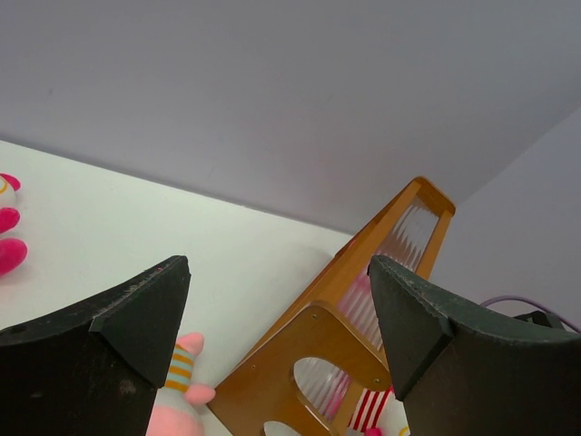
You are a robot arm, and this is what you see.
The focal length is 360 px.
Estimate the depth separation of the surface at (342,199) relative to the surface at (448,27). About 28.5 centimetres
Estimate the depth separation of the surface at (106,16) relative to the surface at (468,400). About 43.2 centimetres
Estimate the depth separation of the surface at (474,83) relative to the surface at (24,85). About 15.4 centimetres
